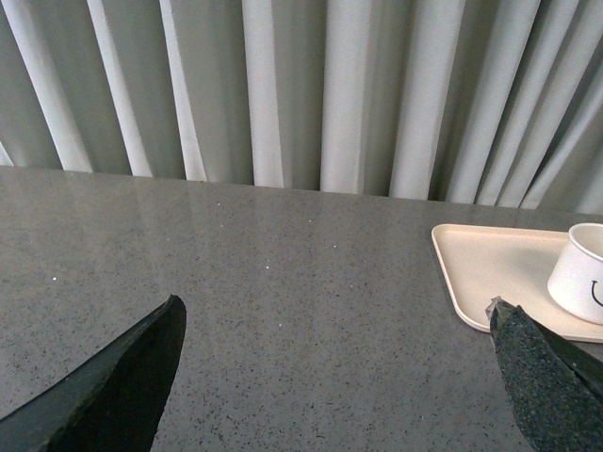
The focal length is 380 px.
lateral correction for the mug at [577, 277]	right
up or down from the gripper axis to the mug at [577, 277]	down
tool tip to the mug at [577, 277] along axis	25 cm
